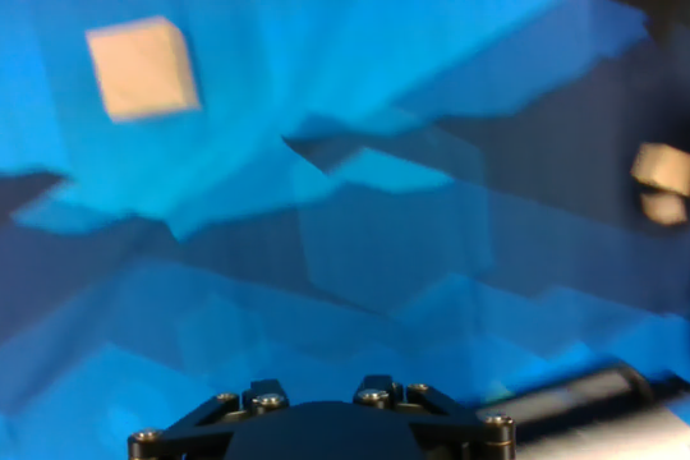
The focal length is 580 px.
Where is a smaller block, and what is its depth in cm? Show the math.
Pixel: (667, 168)
Edges: (660, 188), (673, 149)
Span in pixels = sqrt((673 - 660)**2 + (188 - 149)**2) = 41 px
Physical span ~ 3.3 cm
Depth = focal length * physical span / span in pixels = 580 * 3.3 / 41 = 46.7 cm
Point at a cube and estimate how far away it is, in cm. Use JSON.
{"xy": [138, 51], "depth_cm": 42.2}
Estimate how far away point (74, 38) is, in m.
0.473
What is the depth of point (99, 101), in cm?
48.3
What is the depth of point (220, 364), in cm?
53.0
